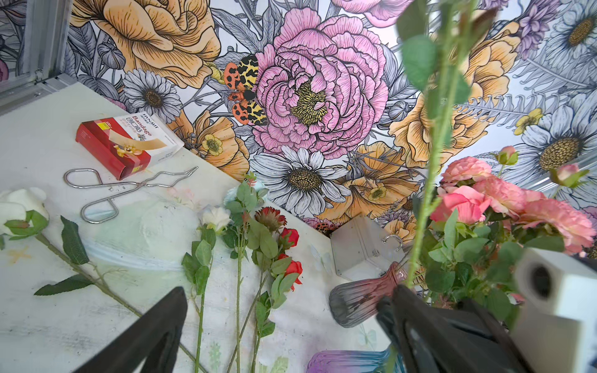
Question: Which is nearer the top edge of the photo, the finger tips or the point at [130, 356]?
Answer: The finger tips are nearer the top of the photo than the point at [130, 356].

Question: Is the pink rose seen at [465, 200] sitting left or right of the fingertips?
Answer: My answer: right.

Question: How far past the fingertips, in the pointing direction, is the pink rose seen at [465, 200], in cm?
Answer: About 22.1 cm, forward only.

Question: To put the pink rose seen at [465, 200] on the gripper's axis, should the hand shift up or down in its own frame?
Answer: Move the gripper down.

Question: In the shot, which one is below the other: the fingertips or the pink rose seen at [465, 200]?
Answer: The fingertips appear below the pink rose seen at [465, 200] in the shot.

